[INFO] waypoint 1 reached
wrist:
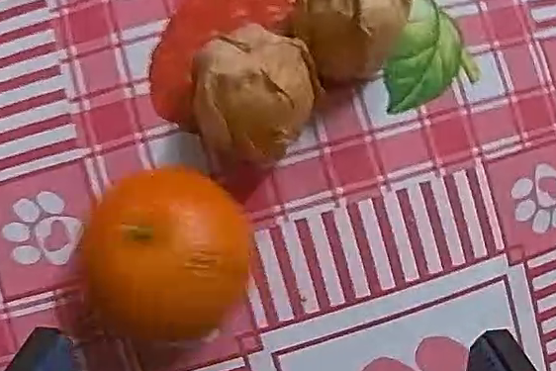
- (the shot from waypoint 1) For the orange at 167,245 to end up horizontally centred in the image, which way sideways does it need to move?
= right
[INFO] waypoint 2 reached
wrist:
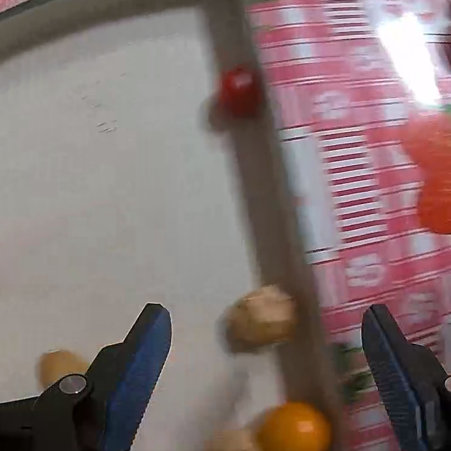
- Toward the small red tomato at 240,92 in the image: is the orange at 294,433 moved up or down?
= up
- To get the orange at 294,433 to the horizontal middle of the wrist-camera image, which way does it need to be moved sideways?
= left
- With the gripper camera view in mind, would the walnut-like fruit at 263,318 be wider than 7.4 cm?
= no
